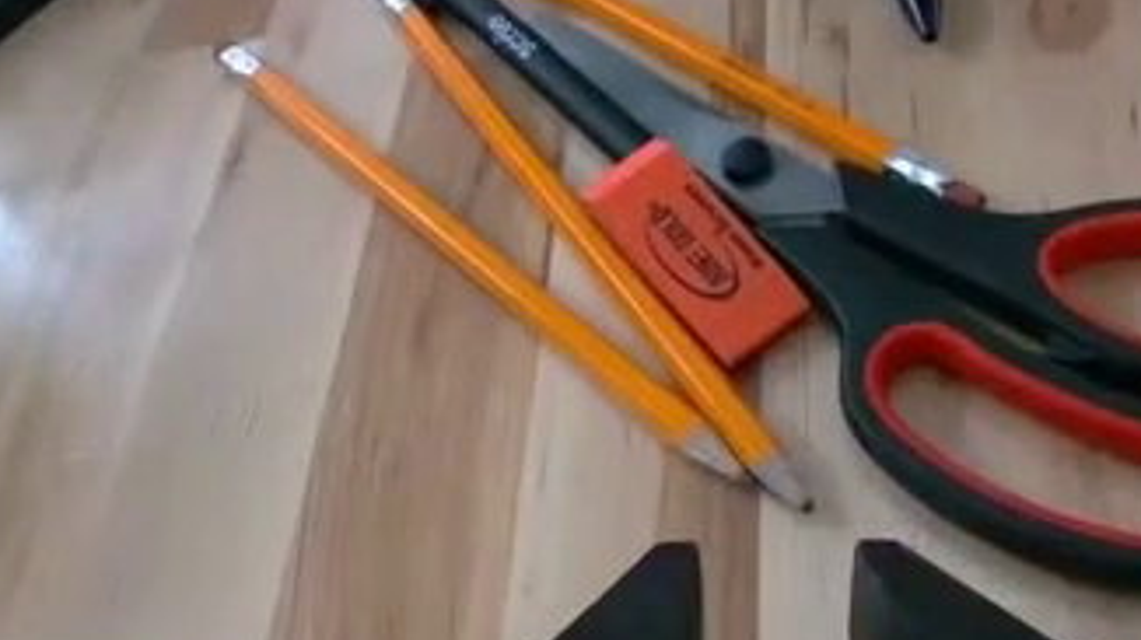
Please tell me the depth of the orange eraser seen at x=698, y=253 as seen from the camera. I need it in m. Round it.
0.22 metres
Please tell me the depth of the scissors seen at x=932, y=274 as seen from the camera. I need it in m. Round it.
0.21 metres
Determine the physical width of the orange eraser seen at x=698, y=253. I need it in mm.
20 millimetres
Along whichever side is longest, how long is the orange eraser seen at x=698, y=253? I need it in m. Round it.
0.05 metres
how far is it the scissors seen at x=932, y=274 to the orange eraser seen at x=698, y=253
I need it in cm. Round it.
4 centimetres
